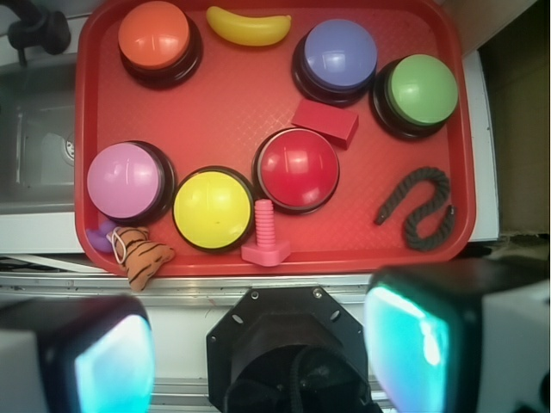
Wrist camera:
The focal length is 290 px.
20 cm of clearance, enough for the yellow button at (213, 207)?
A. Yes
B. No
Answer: A.
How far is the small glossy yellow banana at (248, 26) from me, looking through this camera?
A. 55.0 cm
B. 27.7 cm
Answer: B.
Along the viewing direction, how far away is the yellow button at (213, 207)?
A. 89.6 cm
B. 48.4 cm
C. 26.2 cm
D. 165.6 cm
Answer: C.
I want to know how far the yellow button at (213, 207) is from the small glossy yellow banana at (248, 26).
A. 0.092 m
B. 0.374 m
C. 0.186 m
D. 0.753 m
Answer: C.
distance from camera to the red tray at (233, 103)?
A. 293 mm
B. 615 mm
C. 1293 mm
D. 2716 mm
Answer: A.
